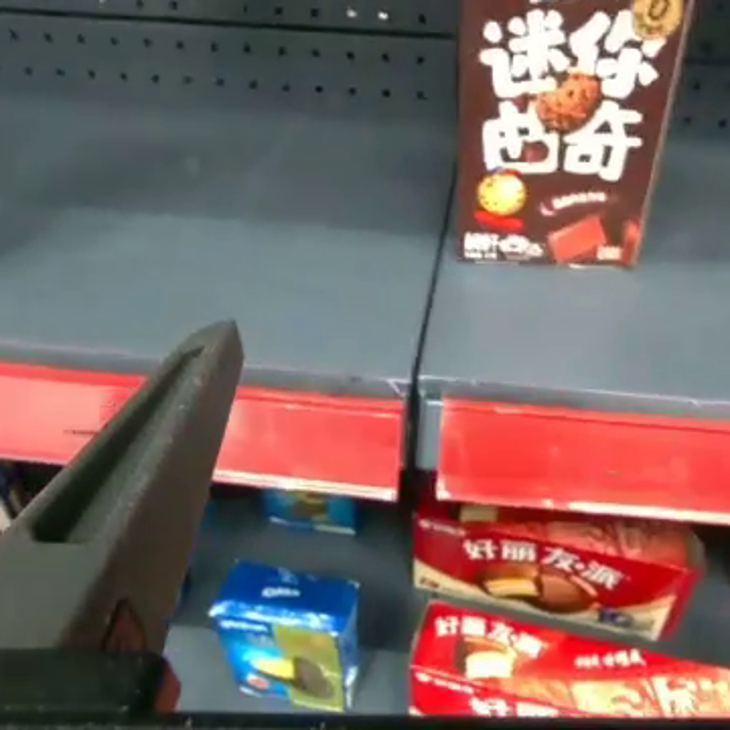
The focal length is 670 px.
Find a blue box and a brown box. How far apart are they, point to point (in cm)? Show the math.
Blue box: at (282, 611), depth ≈ 49.4 cm
Brown box: at (570, 63), depth ≈ 29.5 cm
Gap across the image ≈ 36.6 cm
Depth gap = 49.4 - 29.5 = 19.9 cm
Straight-line distance = √(gap across the image² + depth gap²) = √(36.6² + 19.9²) = 41.7 cm
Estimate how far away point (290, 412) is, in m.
0.273
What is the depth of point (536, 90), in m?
0.301
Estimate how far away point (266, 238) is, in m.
0.359
